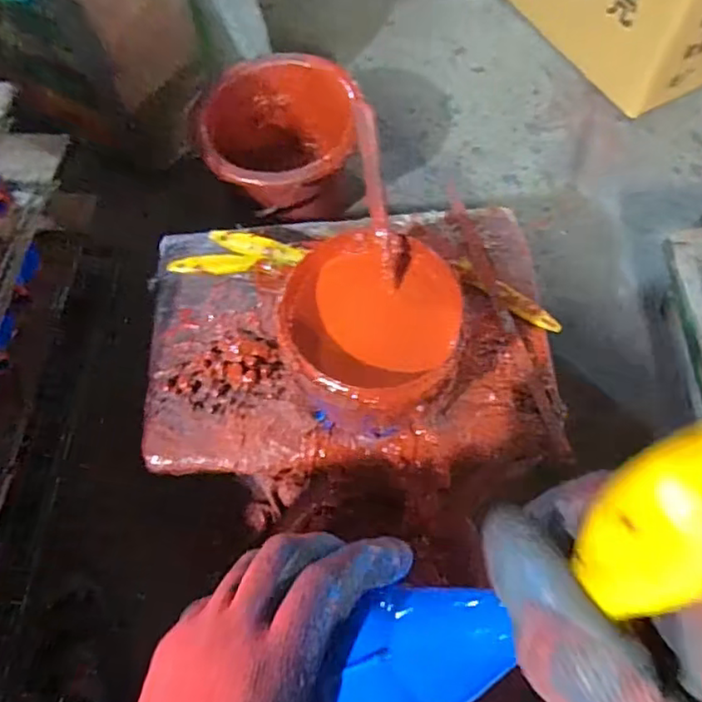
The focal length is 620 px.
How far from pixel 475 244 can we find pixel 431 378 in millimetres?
236

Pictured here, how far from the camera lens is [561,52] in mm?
1018

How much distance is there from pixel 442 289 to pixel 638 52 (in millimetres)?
614

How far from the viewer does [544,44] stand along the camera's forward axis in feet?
3.380

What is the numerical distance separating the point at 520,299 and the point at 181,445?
35.8 cm

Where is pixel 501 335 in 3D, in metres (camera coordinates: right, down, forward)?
(0.147, -0.015, 0.603)

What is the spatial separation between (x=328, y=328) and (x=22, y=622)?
0.525 meters

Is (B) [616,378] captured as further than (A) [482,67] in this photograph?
No

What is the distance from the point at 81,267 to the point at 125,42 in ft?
0.961

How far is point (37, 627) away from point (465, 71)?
1.005 meters

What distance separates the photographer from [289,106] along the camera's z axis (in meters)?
0.877

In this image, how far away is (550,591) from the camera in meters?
0.144

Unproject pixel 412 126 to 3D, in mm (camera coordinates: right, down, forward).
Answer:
(98, -357, 979)

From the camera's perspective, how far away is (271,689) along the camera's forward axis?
20.4cm

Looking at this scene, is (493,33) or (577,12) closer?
(577,12)

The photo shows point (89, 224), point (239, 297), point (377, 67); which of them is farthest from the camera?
point (377, 67)

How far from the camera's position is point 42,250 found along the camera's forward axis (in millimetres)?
801

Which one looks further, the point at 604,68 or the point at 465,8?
the point at 465,8

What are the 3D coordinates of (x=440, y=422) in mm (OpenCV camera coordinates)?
(83, 67, 573)

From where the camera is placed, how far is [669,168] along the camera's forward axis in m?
0.924

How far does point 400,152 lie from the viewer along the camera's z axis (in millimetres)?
956

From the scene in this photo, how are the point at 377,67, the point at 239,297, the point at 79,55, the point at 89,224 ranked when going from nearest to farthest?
the point at 239,297, the point at 79,55, the point at 89,224, the point at 377,67

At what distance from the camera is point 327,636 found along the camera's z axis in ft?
0.715
